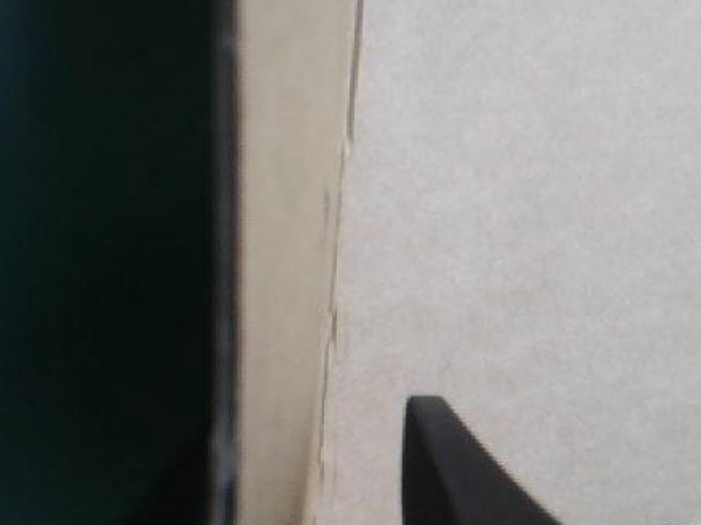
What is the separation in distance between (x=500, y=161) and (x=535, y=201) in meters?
0.015

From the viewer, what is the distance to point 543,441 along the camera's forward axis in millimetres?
207

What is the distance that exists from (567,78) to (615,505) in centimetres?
12.2

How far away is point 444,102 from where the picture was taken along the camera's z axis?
0.551ft

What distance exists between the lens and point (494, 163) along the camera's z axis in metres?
0.178

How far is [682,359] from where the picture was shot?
0.224 metres

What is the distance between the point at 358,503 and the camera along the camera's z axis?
0.605 feet

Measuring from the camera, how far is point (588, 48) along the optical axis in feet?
0.597

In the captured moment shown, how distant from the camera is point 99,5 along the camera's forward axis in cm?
11.4

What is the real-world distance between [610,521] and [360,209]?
129 millimetres

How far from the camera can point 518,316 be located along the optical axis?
7.58 inches

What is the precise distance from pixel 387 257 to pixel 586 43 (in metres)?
0.067

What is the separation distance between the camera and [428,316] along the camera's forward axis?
0.592 feet

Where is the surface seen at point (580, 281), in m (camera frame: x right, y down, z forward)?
(0.057, 0.005, 0.199)

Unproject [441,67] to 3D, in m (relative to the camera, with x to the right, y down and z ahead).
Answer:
(0.019, -0.041, 0.165)

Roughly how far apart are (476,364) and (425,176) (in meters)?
0.050

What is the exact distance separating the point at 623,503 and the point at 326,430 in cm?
10.3

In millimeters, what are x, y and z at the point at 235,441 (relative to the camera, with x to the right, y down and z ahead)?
(-15, 23, 102)
